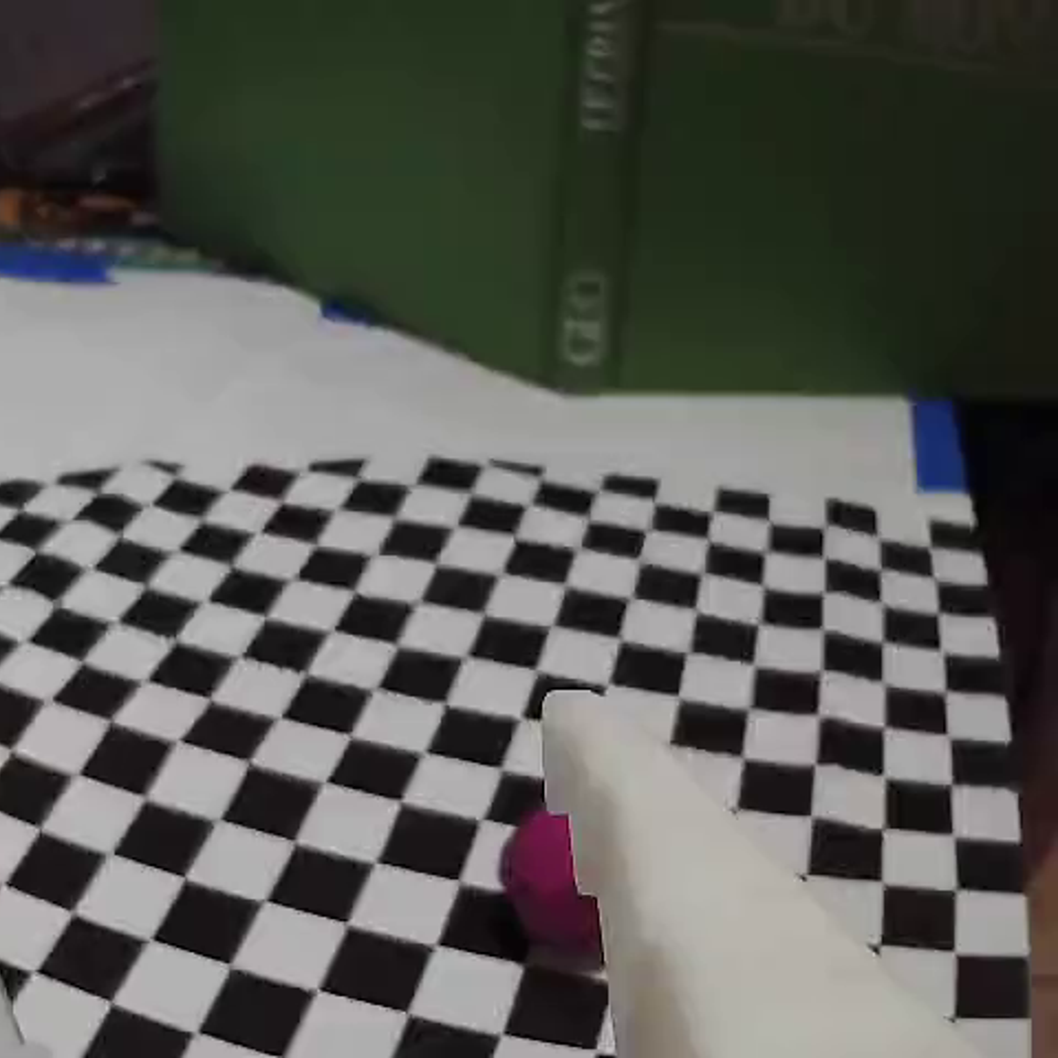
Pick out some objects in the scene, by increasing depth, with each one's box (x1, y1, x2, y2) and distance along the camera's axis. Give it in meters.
- magenta ball: [500, 811, 602, 957], 0.237 m
- green book: [159, 0, 1058, 395], 0.430 m
- blue tape: [910, 399, 968, 492], 0.439 m
- blue tape: [322, 298, 377, 326], 0.533 m

